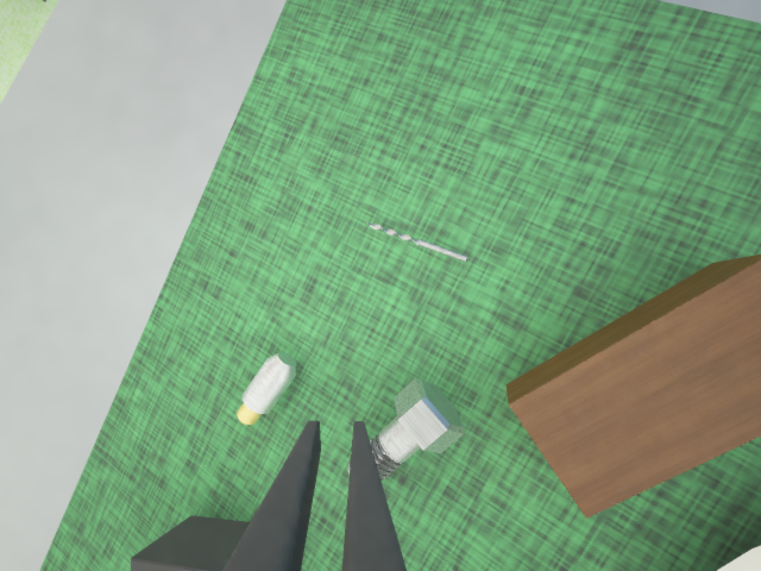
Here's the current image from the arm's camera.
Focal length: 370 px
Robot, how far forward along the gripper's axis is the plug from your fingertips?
For the fingertips to be even with the plug, the arm must advance 90 mm.
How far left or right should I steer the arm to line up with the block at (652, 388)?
Measured sideways from the fingers, the position of the block at (652, 388) is 117 mm to the right.
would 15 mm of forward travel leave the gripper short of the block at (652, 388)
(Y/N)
Y.
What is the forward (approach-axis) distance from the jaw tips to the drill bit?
For the fingertips to be even with the drill bit, the arm must advance 118 mm.
